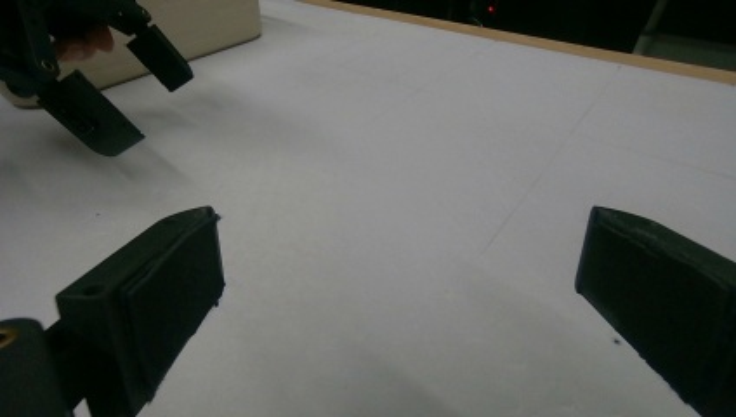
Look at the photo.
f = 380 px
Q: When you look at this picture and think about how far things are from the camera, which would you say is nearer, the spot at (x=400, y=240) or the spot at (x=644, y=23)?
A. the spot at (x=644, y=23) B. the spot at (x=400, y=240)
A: B. the spot at (x=400, y=240)
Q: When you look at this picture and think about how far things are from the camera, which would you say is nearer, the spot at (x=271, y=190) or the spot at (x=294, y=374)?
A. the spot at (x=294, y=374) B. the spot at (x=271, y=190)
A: A. the spot at (x=294, y=374)
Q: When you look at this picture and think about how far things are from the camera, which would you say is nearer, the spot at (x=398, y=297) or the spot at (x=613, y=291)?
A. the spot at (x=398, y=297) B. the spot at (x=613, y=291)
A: B. the spot at (x=613, y=291)
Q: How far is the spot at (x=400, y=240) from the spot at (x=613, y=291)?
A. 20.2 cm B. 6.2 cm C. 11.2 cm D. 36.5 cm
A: C. 11.2 cm
